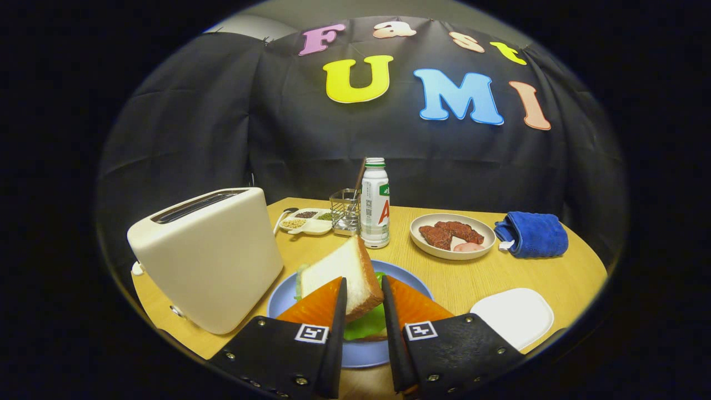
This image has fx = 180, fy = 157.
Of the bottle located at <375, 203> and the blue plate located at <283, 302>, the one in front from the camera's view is the blue plate.
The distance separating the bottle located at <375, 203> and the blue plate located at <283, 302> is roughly 25 centimetres.
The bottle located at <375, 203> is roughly 6 centimetres across.
